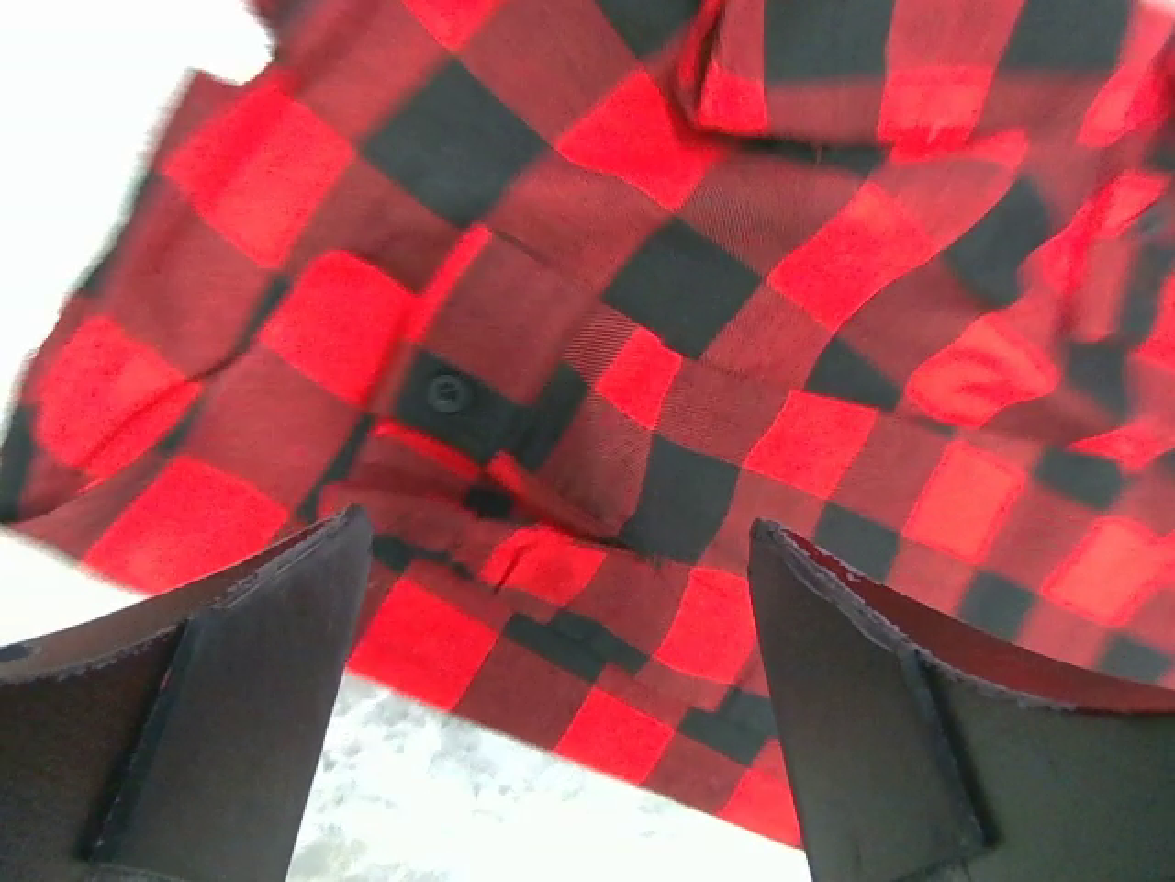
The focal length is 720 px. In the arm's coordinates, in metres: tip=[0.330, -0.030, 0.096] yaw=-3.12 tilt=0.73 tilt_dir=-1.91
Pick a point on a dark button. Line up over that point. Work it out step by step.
Dark button: at (450, 394)
Going straight down, the gripper lands at: (494, 454)
Error right in the picture ≈ -0.013 m
Error up in the picture ≈ 0.019 m
Picture right, in the arm's axes = (cos(yaw), sin(yaw)) = (cos(-3.12), sin(-3.12)) = (-1.000, -0.022)
Picture up, in the arm's axes = (-sin(yaw), cos(yaw)) = (0.022, -1.000)
Move = error right · picture right + error up · picture up = -0.013 · (-1.000, -0.022) + 0.019 · (0.022, -1.000) = (0.013, -0.019) m
Goal = tip + move = (0.330, -0.030) + (0.013, -0.019) = (0.343, -0.049) m
Distance to move = √(0.013² + (-0.019)²) = 0.023 m
Lined up already (within 0.02 m)? 0.023 ≥ 0.02, so no
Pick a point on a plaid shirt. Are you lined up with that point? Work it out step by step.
Plaid shirt: at (577, 285)
Going straight down, the gripper lands at: (494, 454)
Error right in the picture ≈ 0.025 m
Error up in the picture ≈ 0.050 m
Picture right, in the arm's axes = (cos(yaw), sin(yaw)) = (cos(-3.12), sin(-3.12)) = (-1.000, -0.022)
Picture up, in the arm's axes = (-sin(yaw), cos(yaw)) = (0.022, -1.000)
Move = error right · picture right + error up · picture up = 0.025 · (-1.000, -0.022) + 0.050 · (0.022, -1.000) = (-0.024, -0.051) m
Goal = tip + move = (0.330, -0.030) + (-0.024, -0.051) = (0.306, -0.081) m
Distance to move = √((-0.024)² + (-0.051)²) = 0.056 m
Lined up (within 0.02 m)? 0.056 ≥ 0.02, so no
